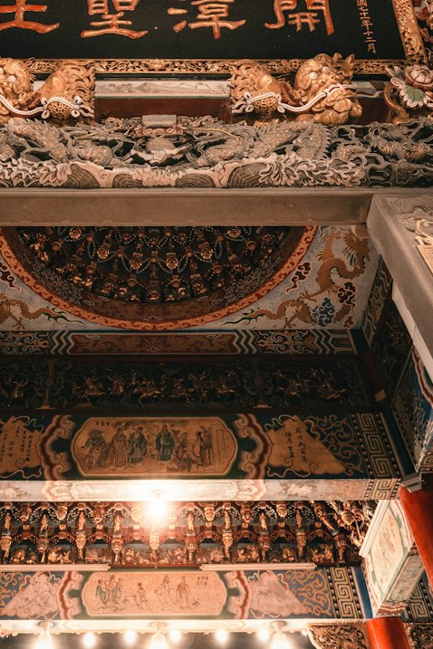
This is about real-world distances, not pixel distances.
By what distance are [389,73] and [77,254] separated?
299cm

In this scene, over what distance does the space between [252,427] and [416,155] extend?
280cm

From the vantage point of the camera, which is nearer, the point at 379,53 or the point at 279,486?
the point at 379,53

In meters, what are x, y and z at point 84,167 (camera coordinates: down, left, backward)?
(-0.93, 0.78, -3.59)

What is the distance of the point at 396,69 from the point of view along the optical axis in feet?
14.1

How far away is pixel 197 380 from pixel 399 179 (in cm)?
285

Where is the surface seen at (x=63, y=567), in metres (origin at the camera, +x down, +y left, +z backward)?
(2.38, 1.55, -6.67)

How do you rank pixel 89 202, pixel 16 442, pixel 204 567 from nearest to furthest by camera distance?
pixel 89 202 < pixel 16 442 < pixel 204 567

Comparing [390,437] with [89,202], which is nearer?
[89,202]

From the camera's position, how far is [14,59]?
158 inches

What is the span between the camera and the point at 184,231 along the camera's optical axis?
5715mm

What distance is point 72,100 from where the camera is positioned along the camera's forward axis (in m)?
3.94

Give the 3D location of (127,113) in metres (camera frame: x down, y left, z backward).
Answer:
(-1.46, 0.61, -4.18)

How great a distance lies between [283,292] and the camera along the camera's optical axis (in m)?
5.98

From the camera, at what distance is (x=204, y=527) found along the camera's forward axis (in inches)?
265

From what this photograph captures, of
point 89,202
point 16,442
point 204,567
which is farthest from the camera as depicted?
point 204,567

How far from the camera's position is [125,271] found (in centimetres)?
584

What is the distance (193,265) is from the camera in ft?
19.3

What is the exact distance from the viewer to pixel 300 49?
4.32m

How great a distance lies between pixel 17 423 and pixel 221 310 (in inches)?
81.3

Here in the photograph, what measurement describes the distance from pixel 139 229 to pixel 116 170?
1.96 meters

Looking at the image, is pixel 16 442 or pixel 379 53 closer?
pixel 379 53

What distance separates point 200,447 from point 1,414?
5.79 ft
